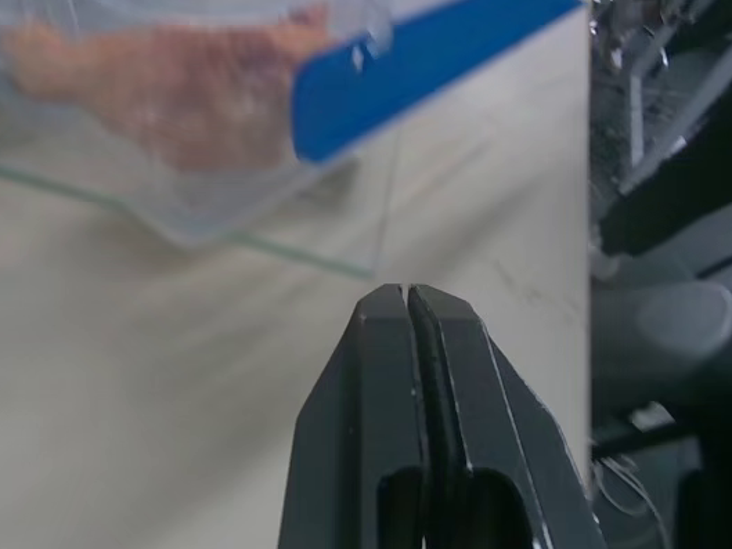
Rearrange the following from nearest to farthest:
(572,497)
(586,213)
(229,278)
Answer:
(572,497) → (229,278) → (586,213)

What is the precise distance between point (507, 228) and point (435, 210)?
3.2 centimetres

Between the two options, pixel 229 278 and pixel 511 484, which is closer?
pixel 511 484

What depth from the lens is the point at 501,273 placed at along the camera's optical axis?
21.4 cm

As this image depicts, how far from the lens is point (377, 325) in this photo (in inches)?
2.95

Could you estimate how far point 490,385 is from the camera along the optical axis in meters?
0.07

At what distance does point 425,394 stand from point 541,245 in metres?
0.18

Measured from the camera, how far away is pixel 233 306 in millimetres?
175

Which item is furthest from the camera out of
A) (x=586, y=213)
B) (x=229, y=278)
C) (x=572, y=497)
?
(x=586, y=213)

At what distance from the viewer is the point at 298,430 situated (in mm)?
65

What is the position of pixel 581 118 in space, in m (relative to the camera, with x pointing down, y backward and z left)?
(-0.086, -0.296, -0.118)

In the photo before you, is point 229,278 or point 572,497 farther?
point 229,278

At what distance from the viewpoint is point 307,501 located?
59mm

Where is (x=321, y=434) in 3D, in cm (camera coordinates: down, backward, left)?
(1.9, -6.4, 0.5)

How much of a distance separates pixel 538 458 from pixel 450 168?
0.20 meters

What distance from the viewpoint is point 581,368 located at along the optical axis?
0.644ft

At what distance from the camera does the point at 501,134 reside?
0.27 m

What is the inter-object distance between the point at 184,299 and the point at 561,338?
0.13 meters

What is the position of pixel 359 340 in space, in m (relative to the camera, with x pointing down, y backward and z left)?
(0.009, -0.073, 0.001)

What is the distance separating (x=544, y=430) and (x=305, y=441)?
28 mm

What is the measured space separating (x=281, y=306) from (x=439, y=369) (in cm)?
11.5

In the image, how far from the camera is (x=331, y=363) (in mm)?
76
